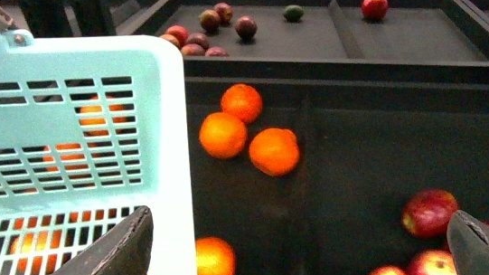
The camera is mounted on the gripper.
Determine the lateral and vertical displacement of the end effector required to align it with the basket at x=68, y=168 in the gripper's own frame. left by 21.8 centimeters and down by 14.0 centimeters
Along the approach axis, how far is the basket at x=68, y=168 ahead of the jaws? 22.9 centimeters
